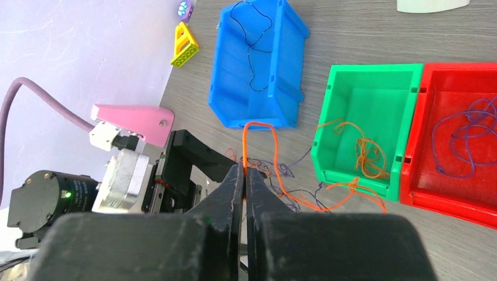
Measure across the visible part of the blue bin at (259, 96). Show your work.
True size ≈ 17.4 cm
Edges: (214, 60), (302, 68)
Apparent size = √((302 − 214)² + (68 − 60)²) = 88 px
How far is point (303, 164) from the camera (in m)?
0.47
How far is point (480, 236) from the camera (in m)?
0.31
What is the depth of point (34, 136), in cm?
65.8
